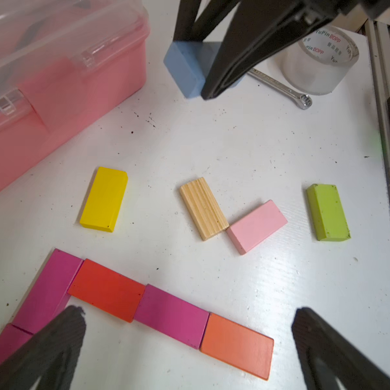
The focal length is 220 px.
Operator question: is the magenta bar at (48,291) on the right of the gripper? No
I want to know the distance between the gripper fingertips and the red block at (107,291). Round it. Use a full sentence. The distance separating the red block at (107,291) from the fingertips is 12 cm.
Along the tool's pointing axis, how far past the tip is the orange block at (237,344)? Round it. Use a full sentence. Only counting the approach direction, the orange block at (237,344) is forward of the fingertip plane by 5 cm.
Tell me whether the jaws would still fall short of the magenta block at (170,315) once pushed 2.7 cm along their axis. Yes
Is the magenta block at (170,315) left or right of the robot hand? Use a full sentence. Relative to the gripper, the magenta block at (170,315) is on the left.
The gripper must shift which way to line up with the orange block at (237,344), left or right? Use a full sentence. From the hand's current position, the orange block at (237,344) is to the right.
